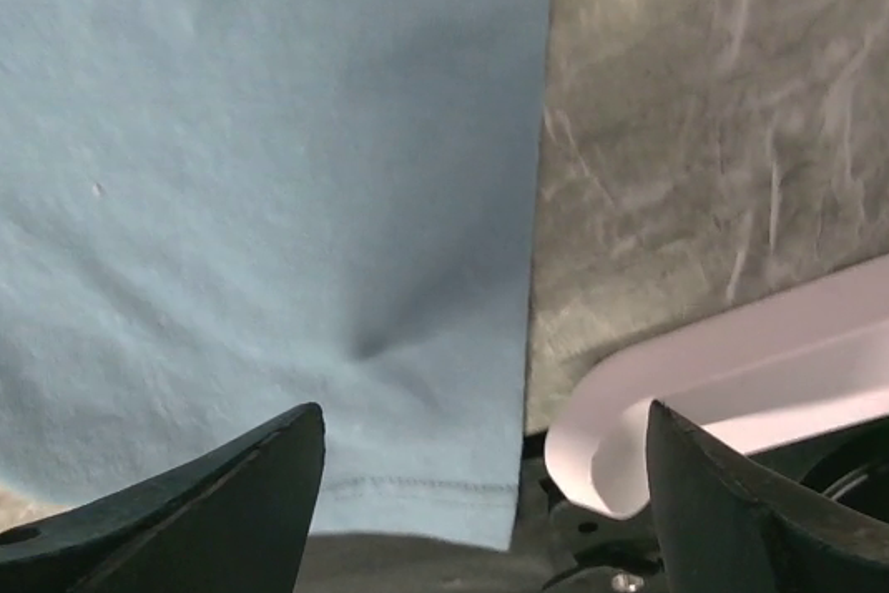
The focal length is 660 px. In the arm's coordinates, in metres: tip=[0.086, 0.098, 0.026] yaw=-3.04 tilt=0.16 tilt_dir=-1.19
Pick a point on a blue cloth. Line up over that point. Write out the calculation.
Blue cloth: pixel (250, 161)
Spot straight below the gripper: (488, 362)
Error right in the image: about -0.047 m
Error up in the image: about 0.054 m
Image right, in the arm's axes = (cos(yaw), sin(yaw)) = (cos(-3.04), sin(-3.04)) = (-0.995, -0.101)
Image up, in the arm's axes = (-sin(yaw), cos(yaw)) = (0.101, -0.995)
Move = error right * image right + error up * image up = -0.047 * (-0.995, -0.101) + 0.054 * (0.101, -0.995) = (0.052, -0.049) m
Goal = tip + move = (0.086, 0.098) + (0.052, -0.049) = (0.138, 0.049) m
Length of the move = sqrt(0.052^2 + (-0.049)^2) = 0.071 m
Lined up before the move (within 0.02 m)? 0.071 >= 0.02, so no
